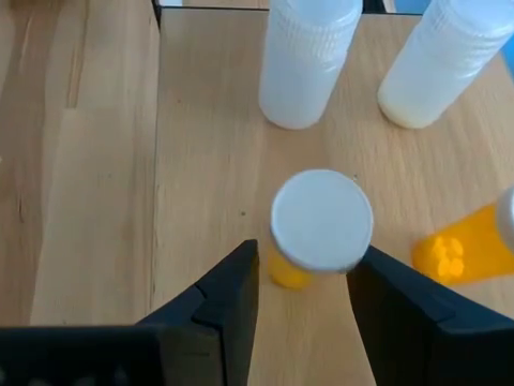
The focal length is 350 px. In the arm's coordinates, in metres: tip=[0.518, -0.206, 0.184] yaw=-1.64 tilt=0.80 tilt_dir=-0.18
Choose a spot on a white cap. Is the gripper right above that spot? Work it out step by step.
White cap: at (321, 216)
Spot straight below the gripper: (308, 252)
Offset right in the image ≈ -0.002 m
Offset up in the image ≈ 0.002 m
Image right, in the arm's axes = (cos(yaw), sin(yaw)) = (cos(-1.64), sin(-1.64)) = (-0.069, -0.998)
Image up, in the arm's axes = (-sin(yaw), cos(yaw)) = (0.998, -0.069)
Move = offset right × image right + offset up × image up = -0.002 × (-0.069, -0.998) + 0.002 × (0.998, -0.069) = (0.002, 0.002) m
Target = tip + move = (0.518, -0.206) + (0.002, 0.002) = (0.520, -0.204) m
Length of the move = √(0.002² + 0.002²) = 0.003 m
Lined up (within 0.02 m)? 0.003 < 0.02, so yes
